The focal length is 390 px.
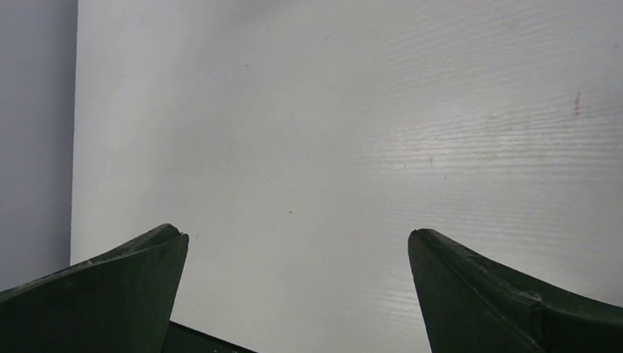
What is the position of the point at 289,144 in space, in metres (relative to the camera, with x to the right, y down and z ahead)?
(-0.022, -0.031, 0.379)

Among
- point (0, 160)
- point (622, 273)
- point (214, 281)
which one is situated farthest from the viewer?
point (0, 160)

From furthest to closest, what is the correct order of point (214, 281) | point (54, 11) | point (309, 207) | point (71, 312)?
point (54, 11) > point (214, 281) > point (309, 207) > point (71, 312)

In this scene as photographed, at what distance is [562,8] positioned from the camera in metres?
0.241

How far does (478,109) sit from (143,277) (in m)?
0.239

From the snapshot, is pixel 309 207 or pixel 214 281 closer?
pixel 309 207

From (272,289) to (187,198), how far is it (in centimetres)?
17.3

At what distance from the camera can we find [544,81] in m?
0.245

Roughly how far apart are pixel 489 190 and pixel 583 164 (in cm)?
5.4

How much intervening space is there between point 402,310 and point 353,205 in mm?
92

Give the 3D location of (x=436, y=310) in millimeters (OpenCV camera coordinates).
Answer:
(38, 41, 119)

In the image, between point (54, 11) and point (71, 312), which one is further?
point (54, 11)

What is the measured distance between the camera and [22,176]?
0.708m

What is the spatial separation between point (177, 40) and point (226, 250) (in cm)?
28.8

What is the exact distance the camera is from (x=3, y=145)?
0.688 meters

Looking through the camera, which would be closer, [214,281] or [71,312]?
[71,312]

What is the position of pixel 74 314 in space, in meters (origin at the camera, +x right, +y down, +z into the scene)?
(-0.048, 0.028, 0.077)

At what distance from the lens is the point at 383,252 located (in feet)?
1.017

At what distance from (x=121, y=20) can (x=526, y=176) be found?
2.081 ft

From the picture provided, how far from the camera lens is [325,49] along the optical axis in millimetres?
356

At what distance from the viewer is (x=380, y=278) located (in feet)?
1.019

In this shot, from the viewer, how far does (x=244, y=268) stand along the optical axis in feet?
1.355

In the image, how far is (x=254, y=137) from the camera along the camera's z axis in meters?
0.410
